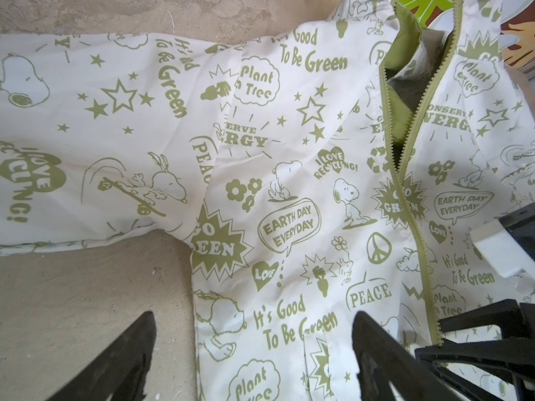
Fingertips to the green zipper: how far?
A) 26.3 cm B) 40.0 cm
A) 26.3 cm
